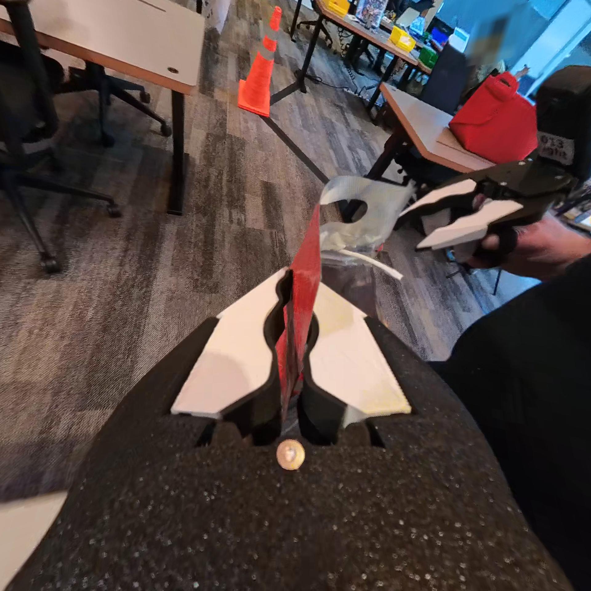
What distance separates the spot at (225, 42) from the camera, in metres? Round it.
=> about 2.93 metres
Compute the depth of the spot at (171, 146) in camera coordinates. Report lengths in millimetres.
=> about 1673 millimetres
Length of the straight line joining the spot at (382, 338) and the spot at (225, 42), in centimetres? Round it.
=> about 423 centimetres
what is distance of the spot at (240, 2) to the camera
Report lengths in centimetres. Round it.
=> about 395 centimetres
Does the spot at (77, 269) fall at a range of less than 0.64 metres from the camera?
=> no
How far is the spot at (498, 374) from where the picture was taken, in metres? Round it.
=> about 0.24 metres
